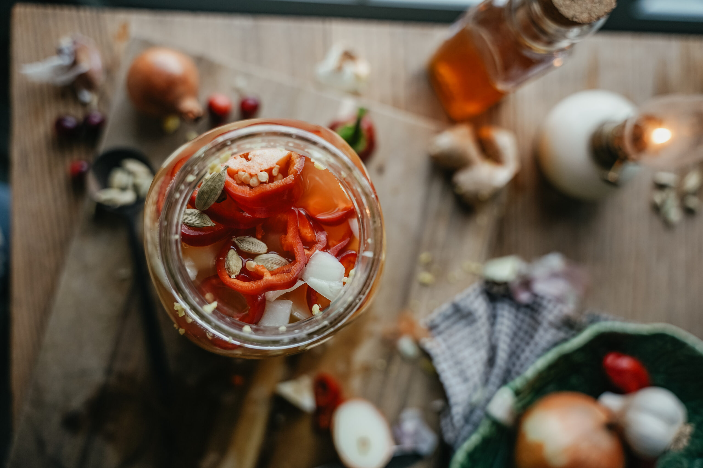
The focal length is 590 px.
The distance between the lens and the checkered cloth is thirty-seven centimetres.
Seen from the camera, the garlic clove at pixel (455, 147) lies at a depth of thirty-five centimetres.
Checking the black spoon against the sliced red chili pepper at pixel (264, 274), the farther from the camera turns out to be the black spoon.
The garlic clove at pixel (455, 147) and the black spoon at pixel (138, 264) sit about twenty centimetres from each other.
